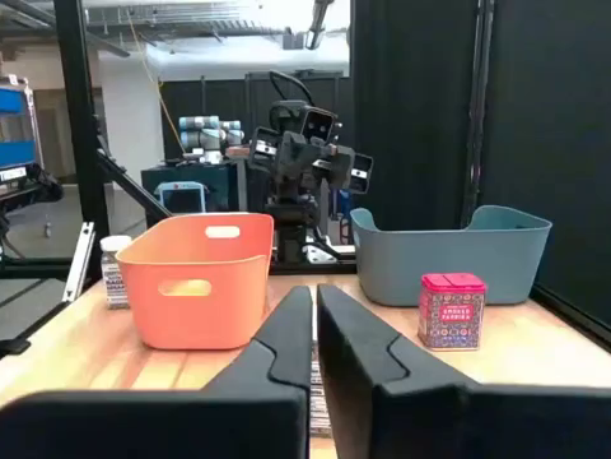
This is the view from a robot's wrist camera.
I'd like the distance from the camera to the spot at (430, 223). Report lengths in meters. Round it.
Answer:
Roughly 1.55 meters from the viewpoint.
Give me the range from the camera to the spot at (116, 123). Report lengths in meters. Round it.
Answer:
I'd say 4.49 meters.
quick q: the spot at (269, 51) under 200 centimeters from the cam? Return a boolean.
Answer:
false
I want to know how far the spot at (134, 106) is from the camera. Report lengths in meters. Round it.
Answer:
The camera is 4.52 meters from the spot at (134, 106).
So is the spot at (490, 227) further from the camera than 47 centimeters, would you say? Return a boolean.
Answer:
true
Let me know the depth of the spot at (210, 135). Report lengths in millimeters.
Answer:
It's about 2917 millimeters away.
